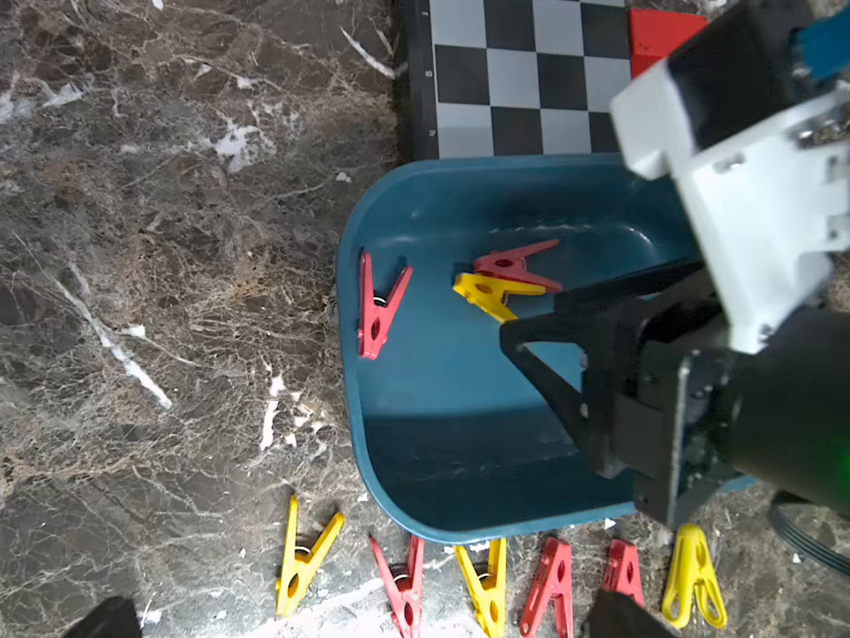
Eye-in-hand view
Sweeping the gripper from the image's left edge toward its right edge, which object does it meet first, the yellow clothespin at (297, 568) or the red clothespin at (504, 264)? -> the yellow clothespin
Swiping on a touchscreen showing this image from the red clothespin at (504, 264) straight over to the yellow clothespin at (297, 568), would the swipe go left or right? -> left
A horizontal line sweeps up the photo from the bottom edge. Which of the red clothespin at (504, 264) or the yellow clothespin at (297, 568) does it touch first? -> the yellow clothespin
